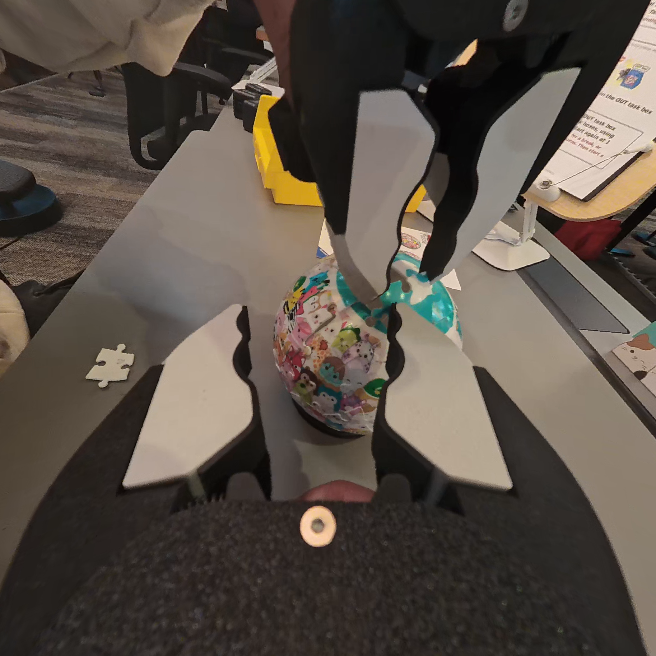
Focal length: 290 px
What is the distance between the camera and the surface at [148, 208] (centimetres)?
I'd say 38.8 cm.
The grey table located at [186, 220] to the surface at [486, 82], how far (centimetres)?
That's roughly 38.7 cm.
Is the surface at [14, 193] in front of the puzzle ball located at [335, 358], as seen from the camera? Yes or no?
no
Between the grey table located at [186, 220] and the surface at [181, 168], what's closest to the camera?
The grey table located at [186, 220] is nearer.
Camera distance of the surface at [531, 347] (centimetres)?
Looks like 35.4 cm.
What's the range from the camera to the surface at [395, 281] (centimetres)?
Its depth is about 14.7 cm.
